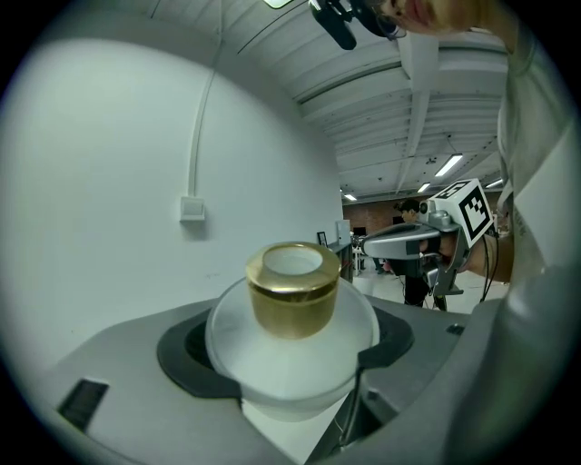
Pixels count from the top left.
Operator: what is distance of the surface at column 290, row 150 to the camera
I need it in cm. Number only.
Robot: 96.9
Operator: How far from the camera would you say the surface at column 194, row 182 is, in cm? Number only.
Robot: 44.8
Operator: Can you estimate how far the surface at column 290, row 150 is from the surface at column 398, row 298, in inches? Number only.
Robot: 126.3
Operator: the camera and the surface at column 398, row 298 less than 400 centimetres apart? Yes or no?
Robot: yes
